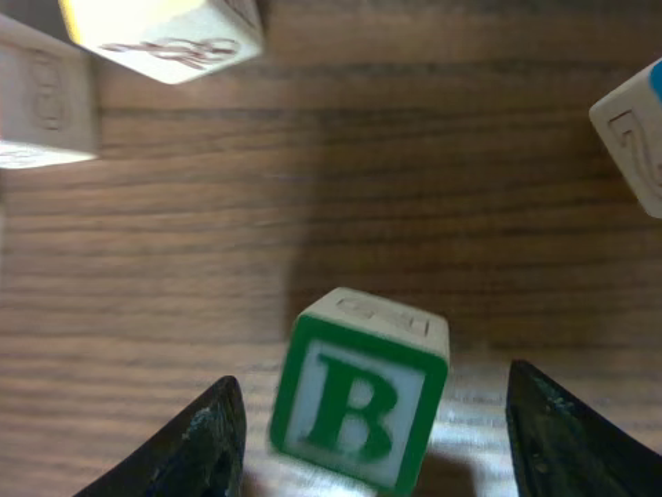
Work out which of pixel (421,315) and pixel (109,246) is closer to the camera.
pixel (421,315)
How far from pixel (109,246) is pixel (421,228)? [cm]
9
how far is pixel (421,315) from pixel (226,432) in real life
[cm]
5
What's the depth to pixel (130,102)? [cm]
13
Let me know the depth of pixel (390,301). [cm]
11
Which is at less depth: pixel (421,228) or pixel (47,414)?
pixel (421,228)
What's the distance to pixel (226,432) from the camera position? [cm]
9
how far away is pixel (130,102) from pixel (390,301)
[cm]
9
